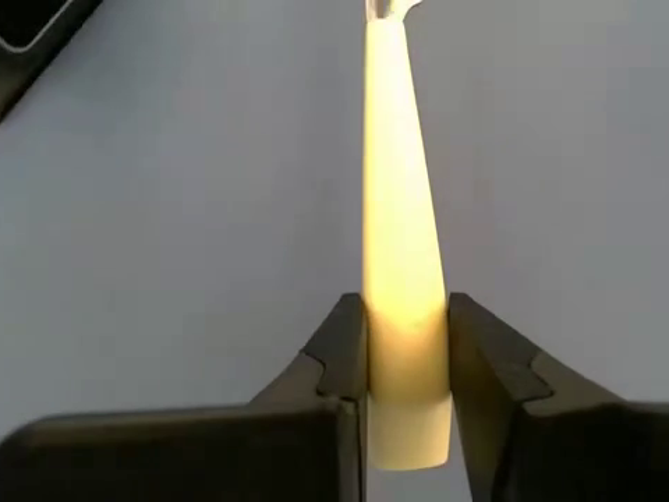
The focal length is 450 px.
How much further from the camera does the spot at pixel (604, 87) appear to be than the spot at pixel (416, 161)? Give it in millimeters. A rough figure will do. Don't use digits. Seventy-six millimetres.
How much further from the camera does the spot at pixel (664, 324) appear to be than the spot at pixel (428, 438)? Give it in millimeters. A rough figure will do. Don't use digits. Sixty-eight millimetres.
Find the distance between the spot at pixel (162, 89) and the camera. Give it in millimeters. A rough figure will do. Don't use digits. One hundred sixty-seven millimetres.
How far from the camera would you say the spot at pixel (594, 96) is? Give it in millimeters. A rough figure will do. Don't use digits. One hundred eighty-two millimetres.
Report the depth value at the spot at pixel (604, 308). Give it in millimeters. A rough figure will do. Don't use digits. One hundred sixty-three millimetres.
